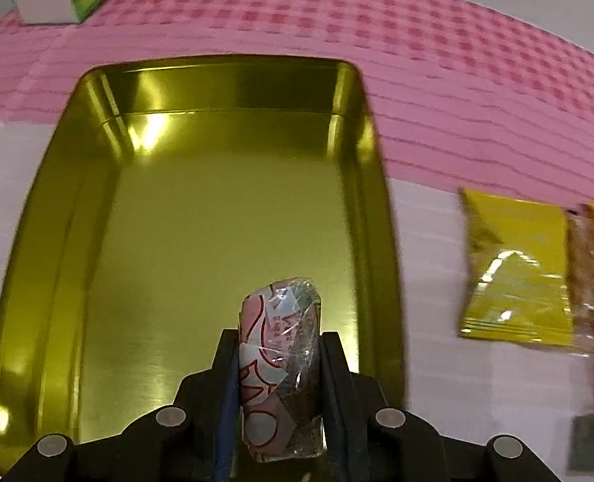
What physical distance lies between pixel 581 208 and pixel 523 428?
173 millimetres

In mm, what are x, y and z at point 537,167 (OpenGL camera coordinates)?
(186, 56, -258)

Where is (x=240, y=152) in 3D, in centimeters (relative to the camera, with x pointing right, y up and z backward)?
(-3.5, 5.6, -24.1)

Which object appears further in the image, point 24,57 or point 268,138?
point 24,57

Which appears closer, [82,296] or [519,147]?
[82,296]

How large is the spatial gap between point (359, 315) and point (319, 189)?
0.260 ft

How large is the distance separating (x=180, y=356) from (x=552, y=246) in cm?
22.0

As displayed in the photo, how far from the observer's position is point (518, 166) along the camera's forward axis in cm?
25.6

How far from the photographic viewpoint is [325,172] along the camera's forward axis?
239 millimetres

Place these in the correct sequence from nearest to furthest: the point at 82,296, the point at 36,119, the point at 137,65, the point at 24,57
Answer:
the point at 82,296
the point at 137,65
the point at 36,119
the point at 24,57

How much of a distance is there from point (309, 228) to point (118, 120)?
0.153 metres

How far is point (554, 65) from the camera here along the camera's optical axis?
0.330 m

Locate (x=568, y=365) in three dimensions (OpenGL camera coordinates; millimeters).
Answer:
(168, -76, -190)

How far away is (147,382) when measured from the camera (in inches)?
6.96

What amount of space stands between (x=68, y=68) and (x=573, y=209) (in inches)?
17.03

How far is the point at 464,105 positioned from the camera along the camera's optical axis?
0.918 feet

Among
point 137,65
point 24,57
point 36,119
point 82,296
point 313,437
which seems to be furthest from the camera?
point 24,57

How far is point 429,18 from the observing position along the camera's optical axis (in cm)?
33.9

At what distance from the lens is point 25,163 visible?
0.232 meters

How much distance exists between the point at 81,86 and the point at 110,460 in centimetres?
21.8

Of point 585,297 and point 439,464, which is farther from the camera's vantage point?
point 585,297

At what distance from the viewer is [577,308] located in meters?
0.192

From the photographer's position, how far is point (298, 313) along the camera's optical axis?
4.27 inches
